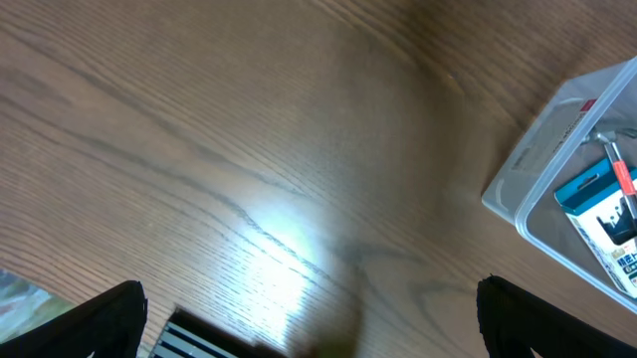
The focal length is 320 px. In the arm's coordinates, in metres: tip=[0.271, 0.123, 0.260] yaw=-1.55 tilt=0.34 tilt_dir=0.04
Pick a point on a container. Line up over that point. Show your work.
Container: pixel (595, 97)
Spot straight below the gripper: (321, 182)
Gap right in the picture ≈ 0.229 m
Gap up in the picture ≈ 0.084 m
Picture right, in the arm's axes = (cos(yaw), sin(yaw)) = (cos(-1.55), sin(-1.55)) = (0.021, -1.000)
Picture up, in the arm's axes = (-sin(yaw), cos(yaw)) = (1.000, 0.021)
Move = gap right × picture right + gap up × picture up = 0.229 × (0.021, -1.000) + 0.084 × (1.000, 0.021) = (0.089, -0.227) m
Goal = tip + move = (0.271, 0.123) + (0.089, -0.227) = (0.360, -0.104) m
Length of the move = √(0.089² + (-0.227)²) = 0.244 m
Lined up before the move (within 0.02 m)? 0.244 ≥ 0.02, so no
